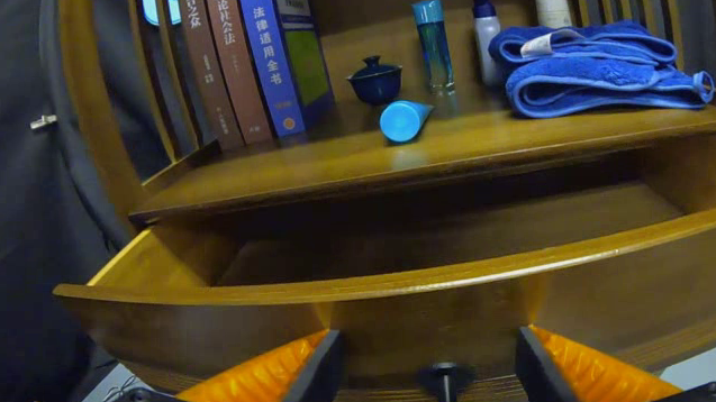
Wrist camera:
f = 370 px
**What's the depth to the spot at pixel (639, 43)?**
About 22.0 centimetres.

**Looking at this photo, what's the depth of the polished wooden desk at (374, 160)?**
About 26.2 centimetres.

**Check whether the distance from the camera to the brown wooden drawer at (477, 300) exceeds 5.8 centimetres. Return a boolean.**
True

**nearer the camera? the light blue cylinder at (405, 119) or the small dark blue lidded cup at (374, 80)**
The light blue cylinder.

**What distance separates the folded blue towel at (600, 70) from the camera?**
About 21.6 centimetres.

